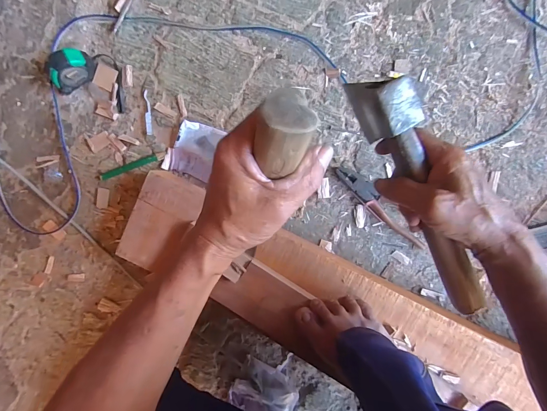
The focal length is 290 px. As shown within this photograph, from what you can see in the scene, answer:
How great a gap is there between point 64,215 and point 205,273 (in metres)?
0.463

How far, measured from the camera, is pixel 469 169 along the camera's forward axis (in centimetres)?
26.0

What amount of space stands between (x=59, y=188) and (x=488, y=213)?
65.4 centimetres

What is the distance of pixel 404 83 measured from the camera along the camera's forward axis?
253mm

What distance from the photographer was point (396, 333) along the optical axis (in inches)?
18.17

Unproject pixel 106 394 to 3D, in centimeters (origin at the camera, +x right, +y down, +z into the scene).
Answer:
(-11.8, 13.4, 20.8)

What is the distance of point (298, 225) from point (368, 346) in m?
0.252

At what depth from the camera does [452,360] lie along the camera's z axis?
0.459 meters

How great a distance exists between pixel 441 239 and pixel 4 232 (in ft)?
2.442

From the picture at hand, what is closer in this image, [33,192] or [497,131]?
[497,131]

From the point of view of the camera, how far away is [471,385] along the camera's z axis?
461 mm

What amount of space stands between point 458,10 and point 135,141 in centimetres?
57.7

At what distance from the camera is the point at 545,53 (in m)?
0.463

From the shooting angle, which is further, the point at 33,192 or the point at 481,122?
the point at 33,192

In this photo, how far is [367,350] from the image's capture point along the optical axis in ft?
1.002

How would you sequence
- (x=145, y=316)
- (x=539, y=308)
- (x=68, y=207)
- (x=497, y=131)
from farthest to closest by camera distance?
(x=68, y=207), (x=497, y=131), (x=539, y=308), (x=145, y=316)

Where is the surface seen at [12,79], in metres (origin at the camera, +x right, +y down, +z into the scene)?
(-0.473, -0.228, 0.530)

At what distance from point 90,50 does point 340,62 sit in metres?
0.447

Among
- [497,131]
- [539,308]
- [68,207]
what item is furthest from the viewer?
[68,207]

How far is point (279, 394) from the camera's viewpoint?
0.535 metres

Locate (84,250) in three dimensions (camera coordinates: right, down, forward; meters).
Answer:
(-0.358, 0.086, 0.557)

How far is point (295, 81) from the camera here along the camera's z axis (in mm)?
502
